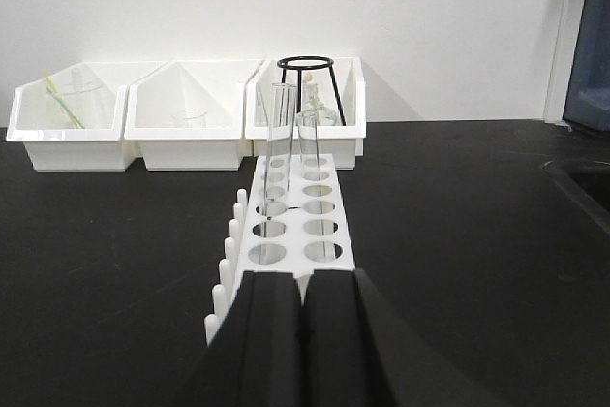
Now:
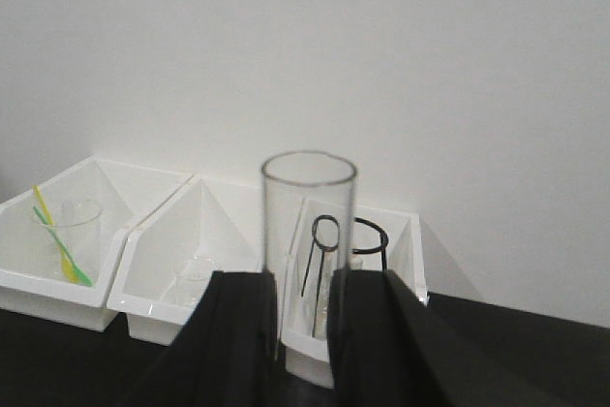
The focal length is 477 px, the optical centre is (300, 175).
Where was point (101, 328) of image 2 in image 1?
[122, 168]
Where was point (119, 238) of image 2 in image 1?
[123, 89]
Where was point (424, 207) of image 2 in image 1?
[362, 49]
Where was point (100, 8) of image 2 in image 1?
out of view
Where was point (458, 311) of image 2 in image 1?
[402, 127]
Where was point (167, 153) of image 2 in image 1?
[144, 45]
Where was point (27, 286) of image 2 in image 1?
[57, 137]
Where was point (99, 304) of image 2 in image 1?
[118, 138]
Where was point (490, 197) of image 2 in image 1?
[411, 28]
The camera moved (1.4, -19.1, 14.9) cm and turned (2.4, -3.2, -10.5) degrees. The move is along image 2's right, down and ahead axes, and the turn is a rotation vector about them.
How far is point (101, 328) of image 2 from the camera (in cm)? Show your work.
In image 1: (122, 168)
Lens distortion: small
Without the rotation = (122, 168) rotated by (-2.4, 3.2, 10.5) degrees = (154, 159)
Disparity in y = 159 - 328 = -169 px
Pixels from centre = 159 - 175 = -16 px
Depth = (focal length * move down - pixels from centre * move ahead) / disparity = (477 * (-19.1) - (-16) * 14.9) / (-169) = (-9110.7 - (-238.4)) / (-169) = -8872.3 / (-169) = 52.5 cm
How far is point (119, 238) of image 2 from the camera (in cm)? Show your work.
In image 1: (123, 89)
Lens distortion: small
Without the rotation = (123, 89) rotated by (-2.4, 3.2, 10.5) degrees = (170, 83)
Disparity in y = 83 - 238 = -155 px
Pixels from centre = 83 - 175 = -92 px
Depth = (focal length * move down - pixels from centre * move ahead) / disparity = (477 * (-19.1) - (-92) * 14.9) / (-155) = (-9110.7 - (-1370.8)) / (-155) = -7739.9 / (-155) = 49.9 cm
